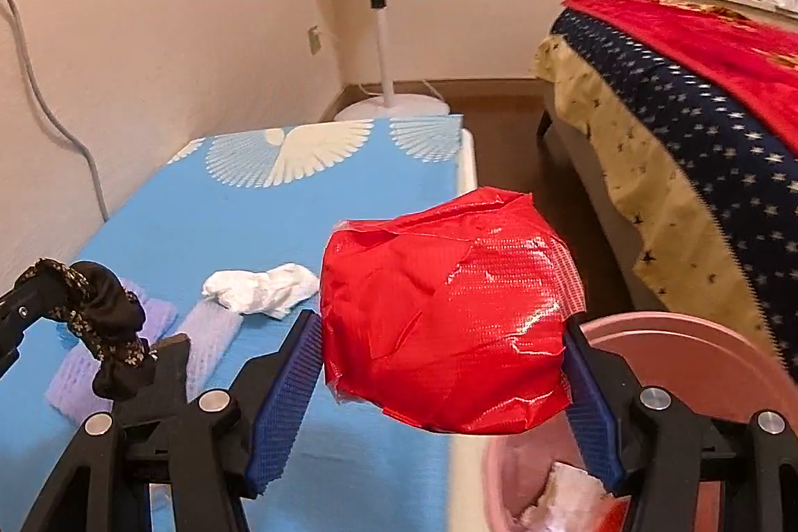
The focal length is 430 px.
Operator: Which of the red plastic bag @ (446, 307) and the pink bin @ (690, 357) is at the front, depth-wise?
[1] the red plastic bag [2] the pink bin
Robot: [1] the red plastic bag
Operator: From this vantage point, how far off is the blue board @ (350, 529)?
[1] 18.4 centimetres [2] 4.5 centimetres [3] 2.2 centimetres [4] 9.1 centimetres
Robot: [1] 18.4 centimetres
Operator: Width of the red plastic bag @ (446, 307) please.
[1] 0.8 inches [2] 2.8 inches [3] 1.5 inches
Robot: [2] 2.8 inches
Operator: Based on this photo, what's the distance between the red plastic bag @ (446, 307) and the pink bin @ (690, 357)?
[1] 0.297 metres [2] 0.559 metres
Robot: [1] 0.297 metres
